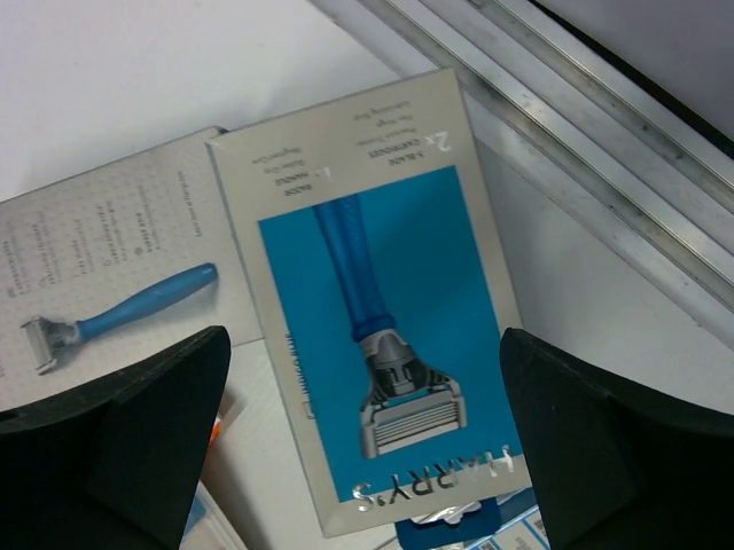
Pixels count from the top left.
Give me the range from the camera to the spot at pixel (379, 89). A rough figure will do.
190 millimeters
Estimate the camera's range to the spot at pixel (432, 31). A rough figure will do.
230 millimeters
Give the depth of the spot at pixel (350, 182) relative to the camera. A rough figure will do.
195 millimeters
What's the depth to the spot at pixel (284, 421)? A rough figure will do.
276 millimeters
